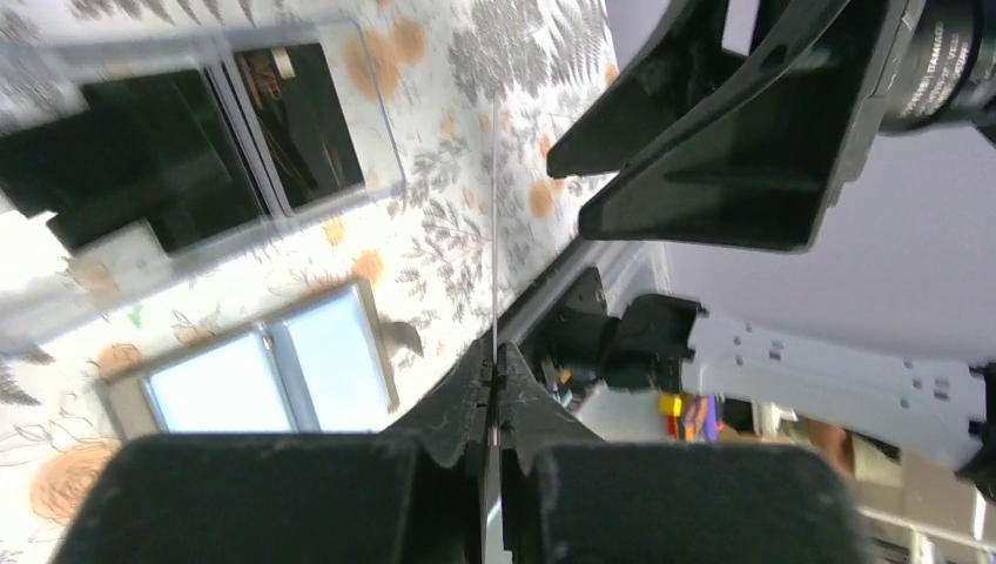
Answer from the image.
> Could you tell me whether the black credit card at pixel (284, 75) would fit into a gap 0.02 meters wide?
Nope
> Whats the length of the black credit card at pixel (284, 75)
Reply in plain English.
The actual length of the black credit card at pixel (284, 75) is close to 0.084 meters.
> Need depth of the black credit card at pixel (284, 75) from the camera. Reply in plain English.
The black credit card at pixel (284, 75) has a depth from the camera of 0.277 meters.
